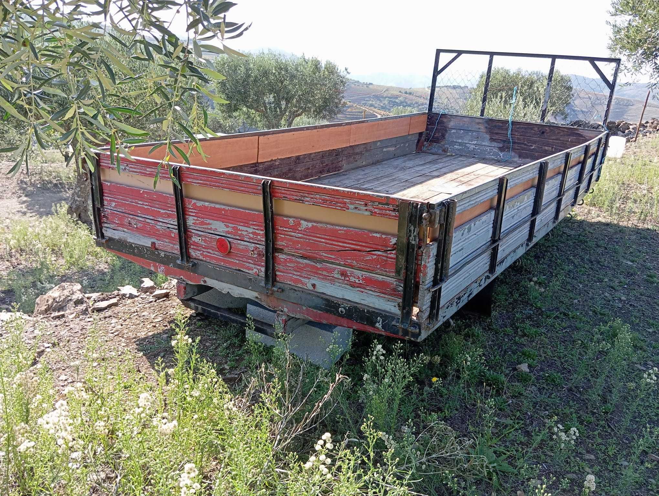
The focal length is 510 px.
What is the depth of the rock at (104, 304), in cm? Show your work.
Edges: (90, 308), (118, 302)
Actual size ≈ 25.2 cm
Size in the image = √((118 - 90)² + (308 - 302)²) = 29 px
Depth = focal length × actual size / size in the image = 510 × 25.2 / 29 = 443.2 cm
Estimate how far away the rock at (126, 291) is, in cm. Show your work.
Edges: (119, 292), (138, 292)
Actual size ≈ 17.7 cm
Size in the image = 138 - 119 = 19 px
Depth = focal length × actual size / size in the image = 510 × 17.7 / 19 = 475.1 cm
